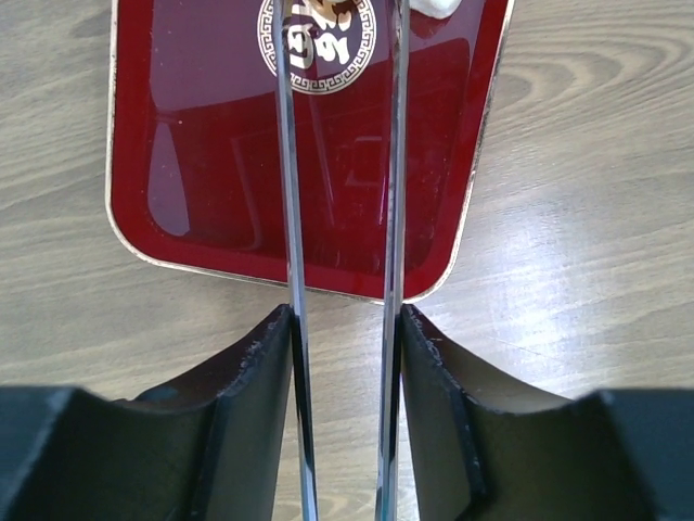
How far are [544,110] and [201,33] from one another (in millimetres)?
166

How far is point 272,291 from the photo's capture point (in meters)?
0.228

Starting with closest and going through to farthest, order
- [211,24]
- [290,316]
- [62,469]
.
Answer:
1. [62,469]
2. [290,316]
3. [211,24]

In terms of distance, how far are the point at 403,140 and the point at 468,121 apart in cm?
3.1

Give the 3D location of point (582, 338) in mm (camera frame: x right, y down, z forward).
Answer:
(125, 40, 227)

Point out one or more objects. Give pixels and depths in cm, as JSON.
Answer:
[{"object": "red tray", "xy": [196, 163], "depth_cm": 21.1}]

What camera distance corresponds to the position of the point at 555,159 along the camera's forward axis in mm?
205

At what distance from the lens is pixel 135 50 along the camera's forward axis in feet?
0.631

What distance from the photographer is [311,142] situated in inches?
8.08

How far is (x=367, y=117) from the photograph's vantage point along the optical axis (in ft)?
0.660

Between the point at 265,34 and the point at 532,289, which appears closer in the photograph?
the point at 265,34

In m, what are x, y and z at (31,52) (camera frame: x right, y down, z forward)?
(-0.155, -0.102, 0.204)

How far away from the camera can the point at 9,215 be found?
0.223m

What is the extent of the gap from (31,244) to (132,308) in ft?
0.206

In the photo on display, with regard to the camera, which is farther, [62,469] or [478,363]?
[478,363]

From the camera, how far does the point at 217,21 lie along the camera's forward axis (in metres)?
0.194

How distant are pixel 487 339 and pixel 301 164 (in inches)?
5.29

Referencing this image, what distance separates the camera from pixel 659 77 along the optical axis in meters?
0.195
